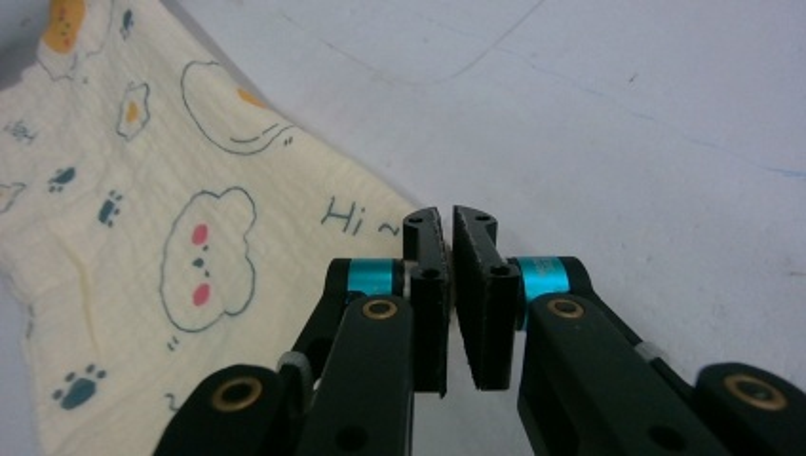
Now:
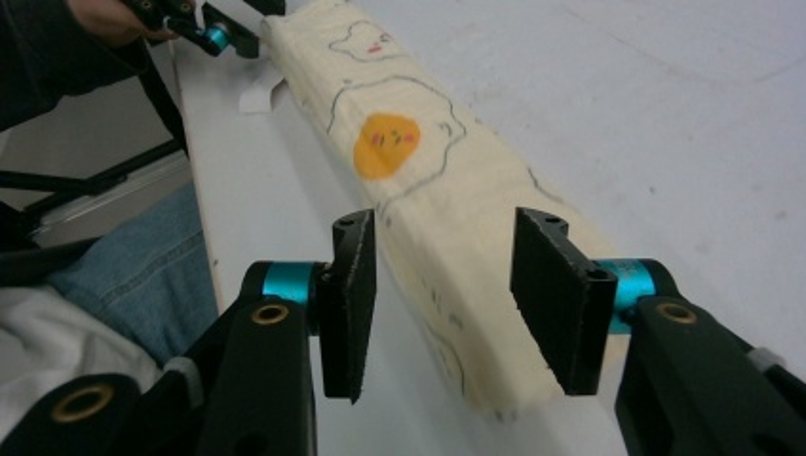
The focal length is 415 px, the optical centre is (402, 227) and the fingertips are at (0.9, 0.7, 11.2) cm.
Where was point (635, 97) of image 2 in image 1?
[340, 118]
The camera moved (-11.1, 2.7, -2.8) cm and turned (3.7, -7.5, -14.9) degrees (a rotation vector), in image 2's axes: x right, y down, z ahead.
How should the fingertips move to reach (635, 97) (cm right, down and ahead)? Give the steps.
Same point in image 1: (340, 118)
Lens distortion: small
With the camera's turn undone = (340, 118) rotated by (-3.7, 7.5, 14.9) degrees = (421, 142)
Parallax in x = 421 - 635 = -214 px
Pixels from centre = 421 - 402 = 19 px
Depth = (focal length * move right - pixels from centre * move ahead) / parallax = (415 * (-11.1) - 19 * (-2.8)) / (-214) = (-4606.5 - (-53.2)) / (-214) = -4553.3 / (-214) = 21.3 cm
Right of the camera = (x - centre x) * depth / focal length = (635 - 402) * 21.3 / 415 = 12.0 cm
Down from the camera = (y - centre y) * depth / focal length = (97 - 227) * 21.3 / 415 = -6.7 cm
Offset = (right, down, depth) - fingertips = (12.0, -6.7, 21.3) - (0.9, 0.7, 11.2) = (11.1, -7.4, 10.1) cm
Is that point where the fingertips would close? no
